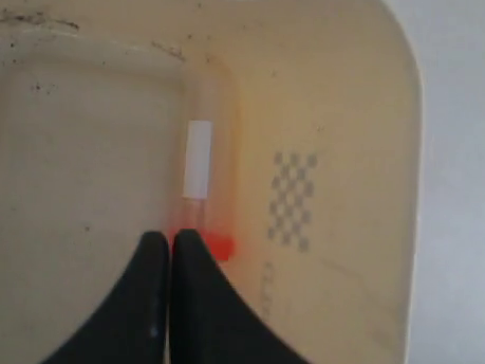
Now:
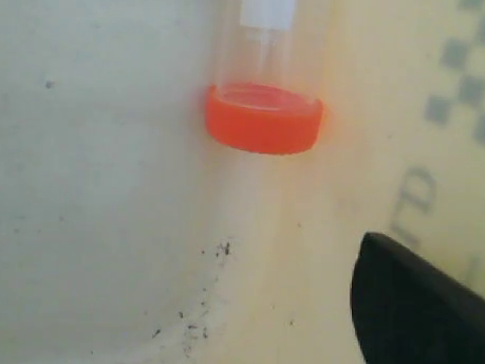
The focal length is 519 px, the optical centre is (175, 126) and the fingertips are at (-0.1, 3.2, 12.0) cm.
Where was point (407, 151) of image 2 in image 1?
[263, 255]
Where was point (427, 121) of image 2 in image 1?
[268, 239]
